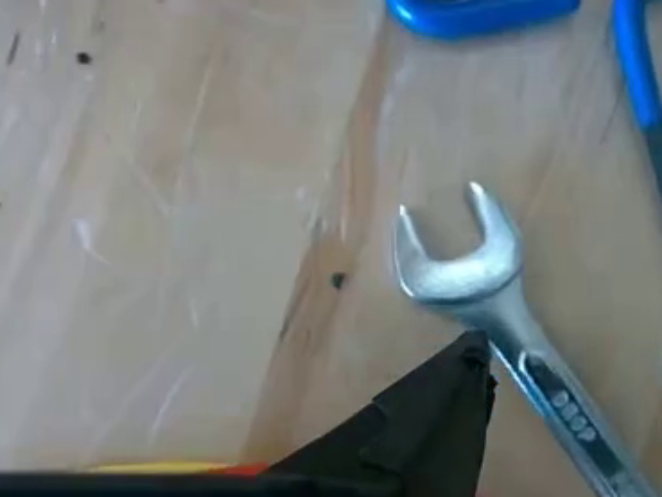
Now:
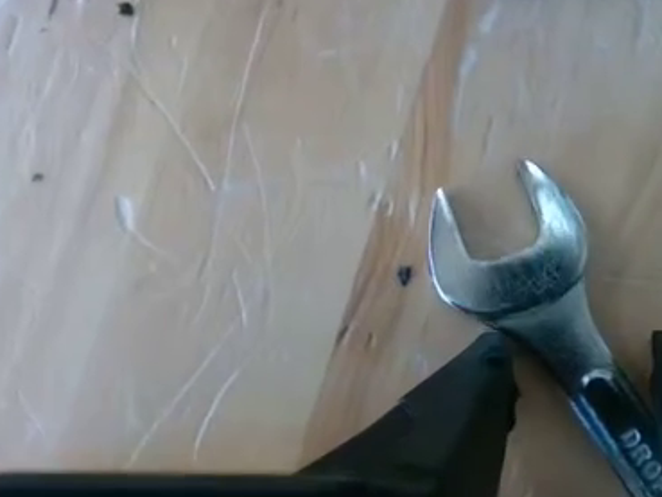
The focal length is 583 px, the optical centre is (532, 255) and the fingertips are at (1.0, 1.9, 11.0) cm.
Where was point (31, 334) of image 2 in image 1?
out of view
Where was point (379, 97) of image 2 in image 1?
[312, 135]
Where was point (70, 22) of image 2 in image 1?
[29, 68]
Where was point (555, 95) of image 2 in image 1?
[459, 133]
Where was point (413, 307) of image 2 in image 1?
[346, 307]
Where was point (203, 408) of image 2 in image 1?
[157, 404]
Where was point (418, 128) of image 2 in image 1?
[346, 160]
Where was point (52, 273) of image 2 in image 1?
[10, 289]
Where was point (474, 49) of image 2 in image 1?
[392, 96]
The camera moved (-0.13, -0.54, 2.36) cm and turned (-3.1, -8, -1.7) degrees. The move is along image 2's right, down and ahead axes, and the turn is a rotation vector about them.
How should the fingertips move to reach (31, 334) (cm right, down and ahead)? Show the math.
Match in image 1: out of view, so can't triangulate
Depth by eye ≈ 9.7 cm
Right of the camera ≈ -8.5 cm
Down from the camera ≈ 1.3 cm
Offset = (right, down, depth) - fingertips = (-8.5, 1.3, 9.7) - (1.0, 1.9, 11.0) = (-9.5, -0.6, -1.3) cm
Would the fingertips close on that exact spot? no
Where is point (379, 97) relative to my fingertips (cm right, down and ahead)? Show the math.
Match in image 1: (312, 135)
Lens distortion: small
Corrected for the turn = (312, 135) rotated by (3.1, 8, 1.7) degrees = (403, 102)
Parallax in x = 403 - 379 = 24 px
Pixels from centre = 403 - 532 = -129 px
Depth = (focal length * move right - pixels from centre * move ahead) / parallax = (583 * (-0.13) - (-129) * 2.36) / 24 = (-75.79 - (-304.44)) / 24 = 228.65 / 24 = 9.5 cm
Right of the camera = (x - centre x) * depth / focal length = (379 - 532) * 9.5 / 583 = -2.5 cm
Down from the camera = (y - centre y) * depth / focal length = (97 - 255) * 9.5 / 583 = -2.6 cm
Offset = (right, down, depth) - fingertips = (-2.5, -2.6, 9.5) - (1.0, 1.9, 11.0) = (-3.5, -4.5, -1.5) cm
Would the fingertips close on that exact spot? no
